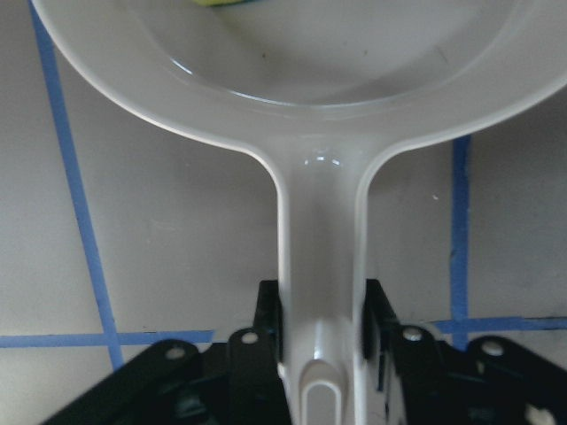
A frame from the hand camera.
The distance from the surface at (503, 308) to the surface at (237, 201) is 17.9 centimeters.
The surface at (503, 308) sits 25.9 centimeters from the camera.
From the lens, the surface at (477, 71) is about 17.4 centimeters away.
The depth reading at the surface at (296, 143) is 14.7 centimeters.
